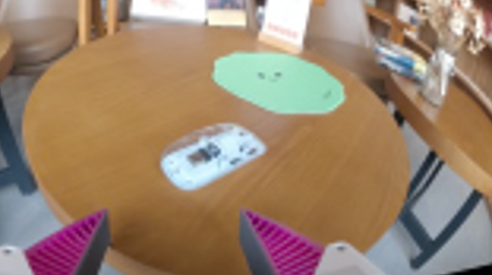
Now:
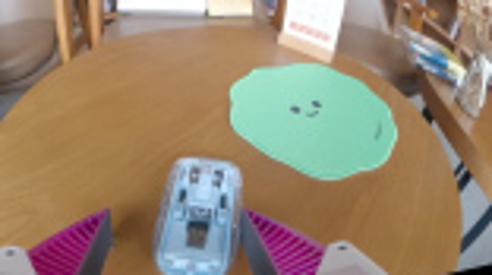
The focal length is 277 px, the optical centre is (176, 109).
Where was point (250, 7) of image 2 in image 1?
[244, 20]
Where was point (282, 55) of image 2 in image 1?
[260, 47]
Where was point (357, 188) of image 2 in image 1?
[303, 120]
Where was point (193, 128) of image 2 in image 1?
[187, 79]
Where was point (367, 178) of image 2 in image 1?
[311, 117]
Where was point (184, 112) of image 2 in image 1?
[182, 70]
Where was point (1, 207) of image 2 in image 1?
[50, 111]
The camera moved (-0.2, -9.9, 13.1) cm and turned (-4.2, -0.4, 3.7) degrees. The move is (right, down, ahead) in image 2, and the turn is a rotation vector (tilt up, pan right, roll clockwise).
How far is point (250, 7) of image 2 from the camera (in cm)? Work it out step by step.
In image 1: (244, 20)
Lens distortion: too large to triangulate
Depth ~ 87.9 cm
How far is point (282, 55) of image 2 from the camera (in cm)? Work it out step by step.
In image 1: (260, 47)
Lens distortion: too large to triangulate
Depth ~ 43.6 cm
